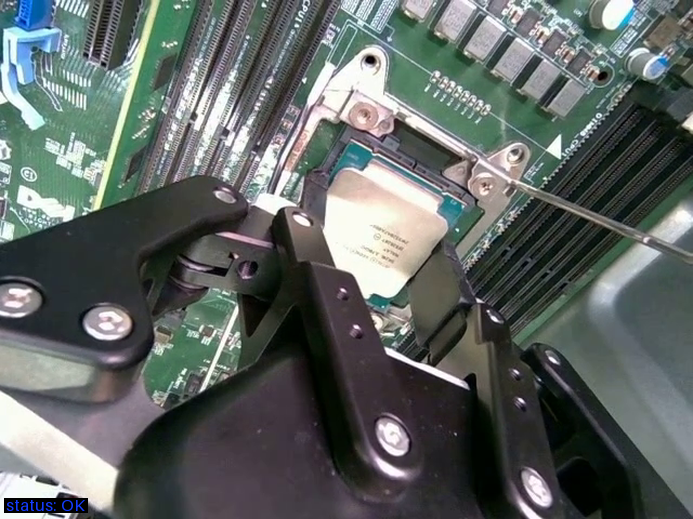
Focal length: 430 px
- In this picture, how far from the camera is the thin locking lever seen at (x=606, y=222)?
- About 10.7 centimeters
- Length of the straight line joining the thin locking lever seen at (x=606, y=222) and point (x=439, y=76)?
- About 6.2 centimeters
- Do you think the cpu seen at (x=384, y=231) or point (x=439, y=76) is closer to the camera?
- Point (x=439, y=76)
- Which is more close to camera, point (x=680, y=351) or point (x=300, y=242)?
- Point (x=300, y=242)
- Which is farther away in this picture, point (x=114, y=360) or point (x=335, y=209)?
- Point (x=335, y=209)
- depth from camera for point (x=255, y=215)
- About 11.5 centimeters
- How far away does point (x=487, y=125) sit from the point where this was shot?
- About 13.5 centimeters
